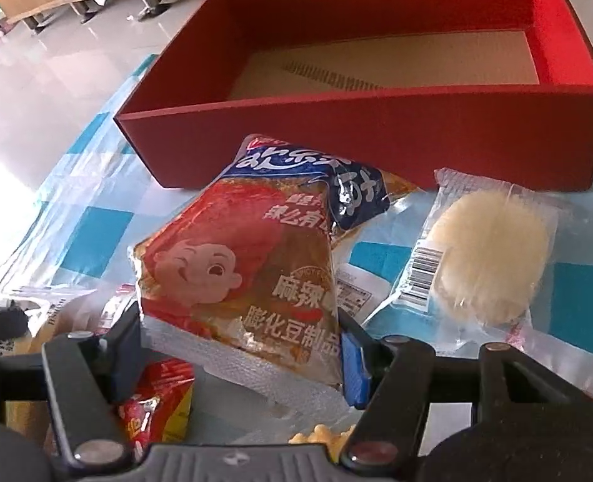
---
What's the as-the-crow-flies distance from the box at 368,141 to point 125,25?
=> 48.0 in
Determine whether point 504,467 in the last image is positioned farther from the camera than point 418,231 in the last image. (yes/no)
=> no
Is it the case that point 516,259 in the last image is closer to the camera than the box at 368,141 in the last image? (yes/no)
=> yes
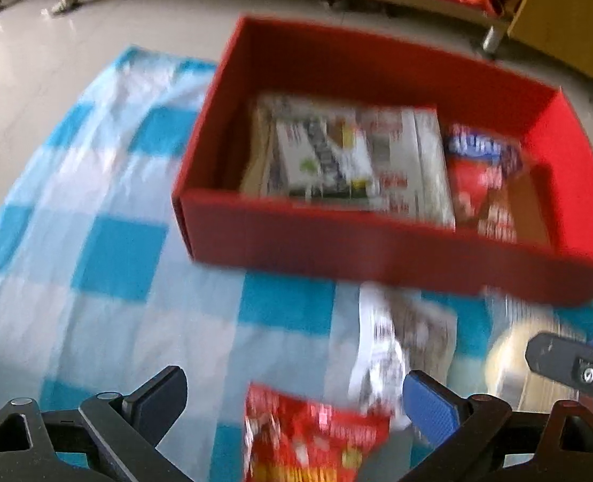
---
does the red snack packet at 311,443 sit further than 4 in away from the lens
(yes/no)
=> yes
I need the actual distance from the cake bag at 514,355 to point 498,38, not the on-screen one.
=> 34.8 in
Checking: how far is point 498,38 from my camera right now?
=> 30.7 in
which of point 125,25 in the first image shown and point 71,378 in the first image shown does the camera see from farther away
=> point 125,25 in the first image shown
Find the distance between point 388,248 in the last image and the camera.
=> 7.9 in
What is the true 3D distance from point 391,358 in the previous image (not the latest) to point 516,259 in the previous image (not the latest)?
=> 4.4 in
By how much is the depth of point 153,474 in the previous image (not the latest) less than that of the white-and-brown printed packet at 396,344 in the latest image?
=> 6.2 in
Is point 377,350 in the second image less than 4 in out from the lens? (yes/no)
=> no
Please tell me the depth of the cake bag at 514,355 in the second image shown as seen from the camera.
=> 7.5 in
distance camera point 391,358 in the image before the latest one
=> 3.8 in
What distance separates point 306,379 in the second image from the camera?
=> 8.3 in
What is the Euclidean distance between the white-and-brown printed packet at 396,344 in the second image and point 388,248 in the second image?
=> 2.1 in
